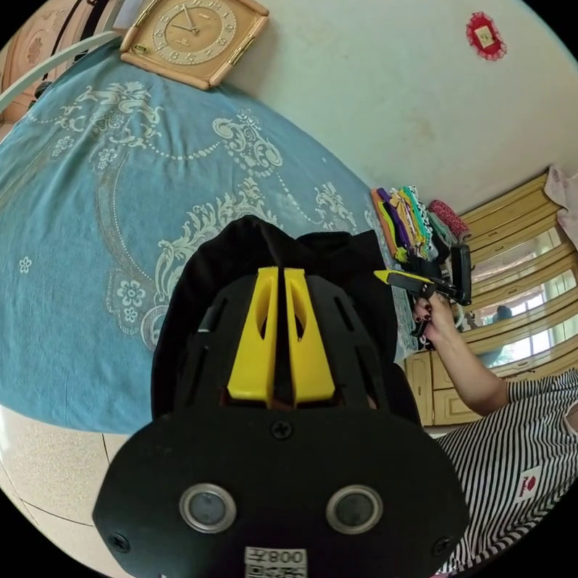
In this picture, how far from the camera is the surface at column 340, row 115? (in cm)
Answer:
96.6 cm, roughly.
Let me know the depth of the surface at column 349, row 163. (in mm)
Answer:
1353 mm, roughly.
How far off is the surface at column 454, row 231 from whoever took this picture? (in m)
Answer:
Estimated at 1.614 m.
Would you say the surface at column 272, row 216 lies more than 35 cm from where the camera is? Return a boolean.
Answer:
True
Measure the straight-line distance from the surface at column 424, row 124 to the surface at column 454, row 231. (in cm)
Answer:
Close to 112.4 cm.
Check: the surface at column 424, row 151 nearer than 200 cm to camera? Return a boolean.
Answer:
True
